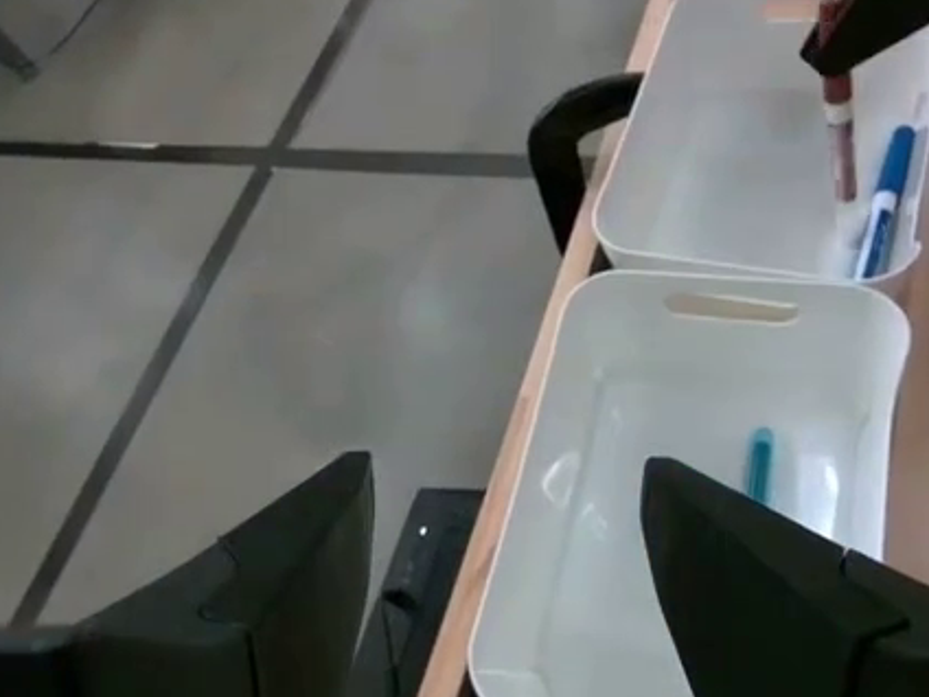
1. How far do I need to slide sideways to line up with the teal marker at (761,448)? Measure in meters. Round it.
It's 0.13 meters right.
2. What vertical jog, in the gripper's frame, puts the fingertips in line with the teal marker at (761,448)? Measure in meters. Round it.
For the arm to point straight at the teal marker at (761,448), its up/down shift in the end effector's frame is 0.09 meters down.
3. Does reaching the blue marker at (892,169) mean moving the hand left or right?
Hmm, right.
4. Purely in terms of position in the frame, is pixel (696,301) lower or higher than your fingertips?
Pixel (696,301) is higher in the frame.
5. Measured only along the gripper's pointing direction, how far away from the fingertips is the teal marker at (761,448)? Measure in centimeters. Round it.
Around 20 centimeters forward.
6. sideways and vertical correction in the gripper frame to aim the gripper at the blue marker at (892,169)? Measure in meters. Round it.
Move the gripper 0.22 meters right and 0.03 meters up.
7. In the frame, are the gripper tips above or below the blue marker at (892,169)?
The gripper tips appear below the blue marker at (892,169) in the frame.
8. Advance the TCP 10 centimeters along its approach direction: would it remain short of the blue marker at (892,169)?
Yes.
